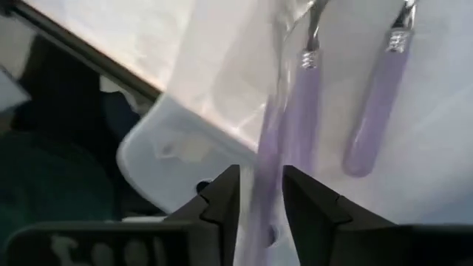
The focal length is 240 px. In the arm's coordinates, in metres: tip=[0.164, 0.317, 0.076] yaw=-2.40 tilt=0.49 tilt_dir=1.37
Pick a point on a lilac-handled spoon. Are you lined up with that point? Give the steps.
Lilac-handled spoon: pixel (365, 142)
Where the gripper would land: (294, 110)
Error right in the picture: about 0.048 m
Error up in the picture: about -0.016 m
Picture right, in the arm's axes = (cos(yaw), sin(yaw)) = (cos(-2.40), sin(-2.40)) = (-0.737, -0.675)
Picture up, in the arm's axes = (-sin(yaw), cos(yaw)) = (0.675, -0.737)
Move = error right * picture right + error up * picture up = 0.048 * (-0.737, -0.675) + (-0.016) * (0.675, -0.737) = (-0.046, -0.021) m
Target = tip + move = (0.164, 0.317) + (-0.046, -0.021) = (0.118, 0.296) m
Distance to move = sqrt((-0.046)^2 + (-0.021)^2) = 0.051 m
Lined up (within 0.02 m)? 0.051 >= 0.02, so no
